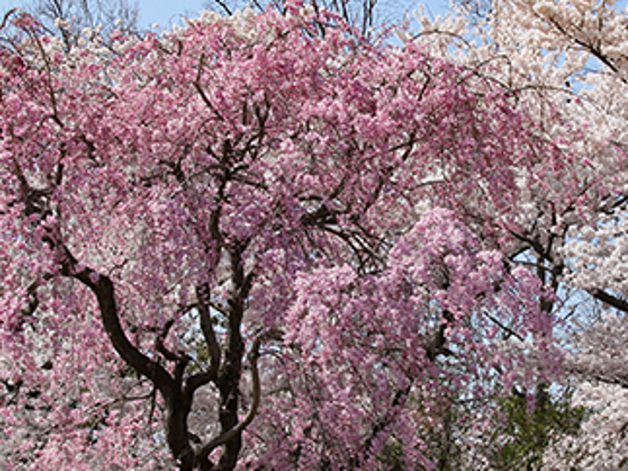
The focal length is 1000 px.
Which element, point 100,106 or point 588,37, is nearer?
point 100,106

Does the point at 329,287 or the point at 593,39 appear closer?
the point at 329,287

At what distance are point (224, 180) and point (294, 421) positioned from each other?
7.15ft

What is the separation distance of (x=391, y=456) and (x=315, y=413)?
2.48 meters

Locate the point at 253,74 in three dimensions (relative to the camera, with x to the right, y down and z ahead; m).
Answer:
(-0.44, -1.21, 7.65)

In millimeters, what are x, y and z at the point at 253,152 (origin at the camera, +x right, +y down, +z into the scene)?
(-456, -652, 7975)

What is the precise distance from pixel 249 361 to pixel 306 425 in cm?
80

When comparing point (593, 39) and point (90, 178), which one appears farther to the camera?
point (593, 39)

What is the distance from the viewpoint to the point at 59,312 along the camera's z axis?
302 inches

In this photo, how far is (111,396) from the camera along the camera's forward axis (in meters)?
10.3

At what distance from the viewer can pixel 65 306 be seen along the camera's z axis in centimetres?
772

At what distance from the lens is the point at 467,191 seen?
27.6 ft

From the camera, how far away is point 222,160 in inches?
309

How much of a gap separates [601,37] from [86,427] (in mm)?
8646

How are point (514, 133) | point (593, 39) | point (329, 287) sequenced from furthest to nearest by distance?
point (593, 39), point (514, 133), point (329, 287)

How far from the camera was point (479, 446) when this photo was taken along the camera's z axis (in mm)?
12477

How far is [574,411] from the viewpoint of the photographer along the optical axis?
43.5 feet

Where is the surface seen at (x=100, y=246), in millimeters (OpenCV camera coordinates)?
(-1525, 62, 7679)

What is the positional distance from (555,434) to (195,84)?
7070 mm

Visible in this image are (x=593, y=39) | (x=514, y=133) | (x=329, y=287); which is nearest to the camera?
(x=329, y=287)

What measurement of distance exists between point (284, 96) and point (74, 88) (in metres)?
1.60

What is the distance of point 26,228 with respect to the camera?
24.0 feet

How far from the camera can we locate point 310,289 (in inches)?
266
